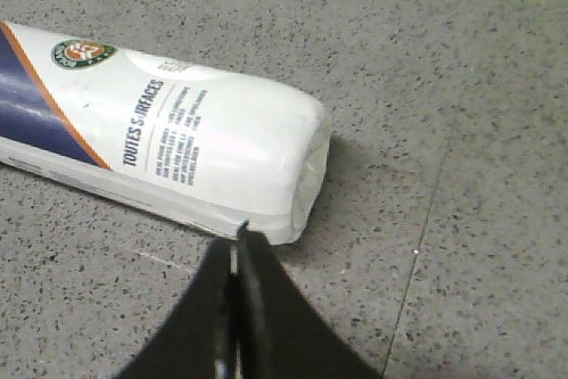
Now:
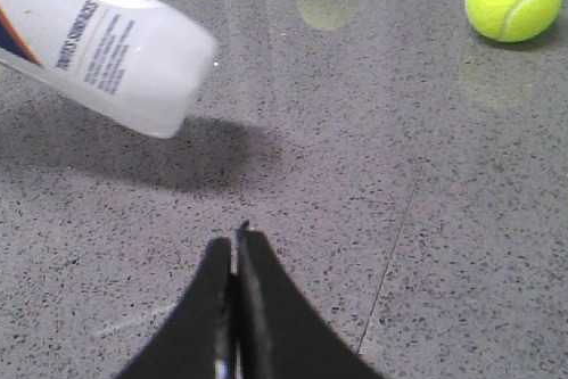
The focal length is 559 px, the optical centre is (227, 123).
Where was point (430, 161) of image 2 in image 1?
[466, 110]
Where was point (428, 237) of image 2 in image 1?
[463, 220]
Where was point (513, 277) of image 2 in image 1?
[563, 274]
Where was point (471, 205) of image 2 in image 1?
[514, 174]
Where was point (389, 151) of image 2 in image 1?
[416, 97]
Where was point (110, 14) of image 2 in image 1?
moved
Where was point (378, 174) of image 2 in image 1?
[403, 131]
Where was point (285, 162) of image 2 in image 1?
hidden
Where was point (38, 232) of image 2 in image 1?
[10, 218]
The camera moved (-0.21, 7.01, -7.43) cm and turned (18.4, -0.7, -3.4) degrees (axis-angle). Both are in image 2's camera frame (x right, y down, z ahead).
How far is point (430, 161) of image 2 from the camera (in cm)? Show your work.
Same point in image 1: (466, 110)
Lens distortion: small
Without the rotation = (466, 110) rotated by (-18.4, 0.7, 3.4) degrees = (481, 311)
Shift in y = 311 - 161 = 150 px
Pixels from centre = 311 - 123 = 188 px
Depth = (focal length · move down - pixels from centre · move ahead) / shift = (559 · 7.01 - 188 · (-7.43)) / 150 = (3918.59 - (-1396.84)) / 150 = 5315.43 / 150 = 35.4 cm
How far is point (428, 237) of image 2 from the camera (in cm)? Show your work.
Same point in image 1: (463, 220)
Lens distortion: small
Without the rotation = (463, 220) rotated by (-18.4, 0.7, 3.4) degrees = (488, 441)
Shift in y = 441 - 237 = 204 px
Pixels from centre = 441 - 123 = 318 px
Depth = (focal length · move down - pixels from centre · move ahead) / shift = (559 · 7.01 - 318 · (-7.43)) / 204 = (3918.59 - (-2362.74)) / 204 = 6281.33 / 204 = 30.8 cm
